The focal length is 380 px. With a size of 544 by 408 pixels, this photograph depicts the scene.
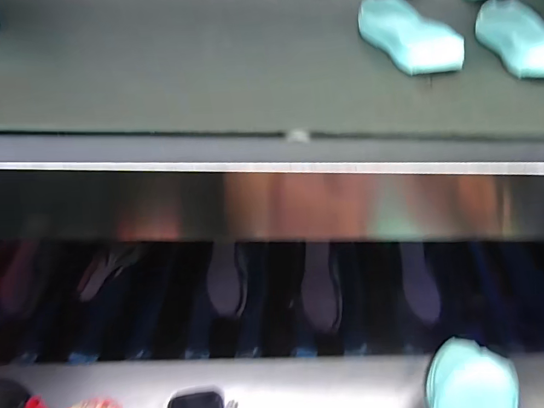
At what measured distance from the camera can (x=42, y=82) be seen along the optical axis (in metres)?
0.435

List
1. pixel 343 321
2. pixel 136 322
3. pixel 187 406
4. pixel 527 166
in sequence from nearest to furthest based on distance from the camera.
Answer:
1. pixel 527 166
2. pixel 187 406
3. pixel 343 321
4. pixel 136 322

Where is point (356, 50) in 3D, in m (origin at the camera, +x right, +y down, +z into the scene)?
(0.120, -0.218, 0.515)

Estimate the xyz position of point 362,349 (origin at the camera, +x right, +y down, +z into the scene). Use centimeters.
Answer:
(16.4, 25.7, 67.7)

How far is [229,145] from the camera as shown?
0.360 metres

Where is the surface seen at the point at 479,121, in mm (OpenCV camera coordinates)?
(215, -86, 366)

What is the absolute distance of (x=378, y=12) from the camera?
521 millimetres

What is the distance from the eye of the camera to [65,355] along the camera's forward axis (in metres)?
0.725

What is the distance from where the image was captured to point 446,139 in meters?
0.346

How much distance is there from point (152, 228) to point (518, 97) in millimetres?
549

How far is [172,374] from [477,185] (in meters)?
0.614

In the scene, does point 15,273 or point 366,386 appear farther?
point 15,273

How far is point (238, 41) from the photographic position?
55.6 centimetres

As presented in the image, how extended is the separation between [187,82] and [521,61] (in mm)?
430

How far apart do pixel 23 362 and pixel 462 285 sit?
808mm

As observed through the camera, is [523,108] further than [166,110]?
No

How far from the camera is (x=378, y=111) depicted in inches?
15.50

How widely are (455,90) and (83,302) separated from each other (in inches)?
28.39

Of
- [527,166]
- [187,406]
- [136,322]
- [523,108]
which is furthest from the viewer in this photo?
[136,322]

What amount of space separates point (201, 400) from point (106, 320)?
282 mm

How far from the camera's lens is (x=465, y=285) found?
0.735m

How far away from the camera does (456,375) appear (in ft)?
1.586

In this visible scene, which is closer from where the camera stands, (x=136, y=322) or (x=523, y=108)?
(x=523, y=108)
